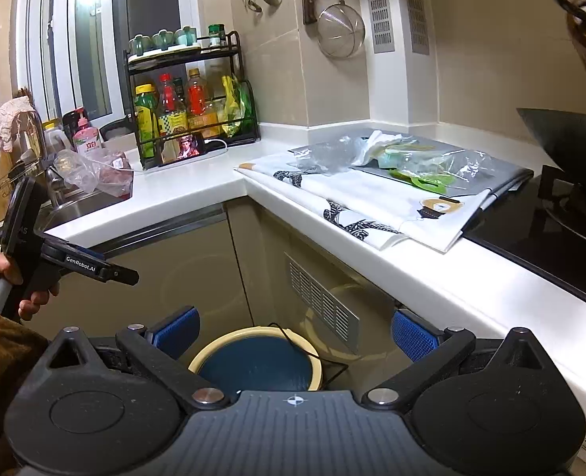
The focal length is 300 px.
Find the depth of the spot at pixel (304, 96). Around 72.4cm.
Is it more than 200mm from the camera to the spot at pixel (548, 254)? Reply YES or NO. YES.
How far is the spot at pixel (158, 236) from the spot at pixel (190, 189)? Close to 11.2cm.
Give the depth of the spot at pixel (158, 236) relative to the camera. Its depth is about 54.6cm.
